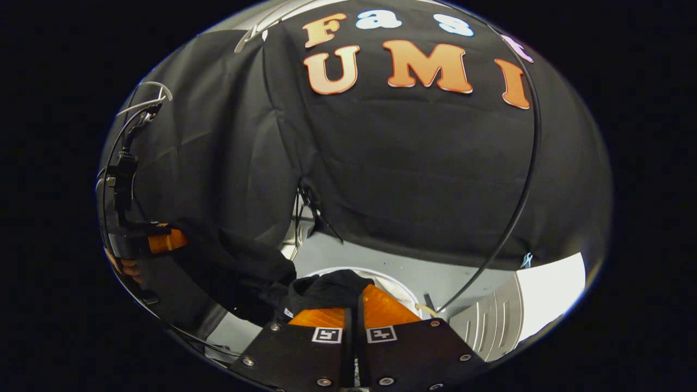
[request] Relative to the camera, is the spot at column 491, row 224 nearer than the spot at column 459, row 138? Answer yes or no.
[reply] No
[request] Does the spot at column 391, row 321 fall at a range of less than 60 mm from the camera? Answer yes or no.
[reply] No
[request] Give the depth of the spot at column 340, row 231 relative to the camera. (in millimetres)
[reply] 1086 mm
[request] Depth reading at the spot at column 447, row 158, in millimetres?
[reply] 646 mm
